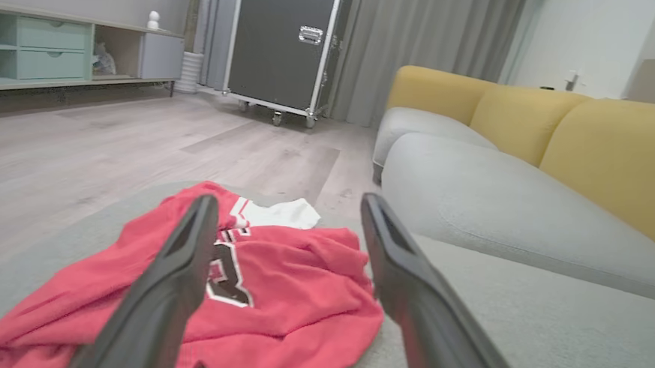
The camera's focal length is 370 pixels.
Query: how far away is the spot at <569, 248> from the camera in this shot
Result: Its depth is about 71 centimeters.
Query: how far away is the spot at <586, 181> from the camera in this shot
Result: Its depth is about 131 centimeters.
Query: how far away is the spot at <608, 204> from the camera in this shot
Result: Its depth is about 117 centimeters.
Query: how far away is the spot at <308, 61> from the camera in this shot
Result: Its depth is about 259 centimeters.
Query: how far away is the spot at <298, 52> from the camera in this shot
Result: Its depth is about 258 centimeters.
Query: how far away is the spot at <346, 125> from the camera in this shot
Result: Its depth is about 348 centimeters.
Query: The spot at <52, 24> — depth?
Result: It's about 160 centimeters away.
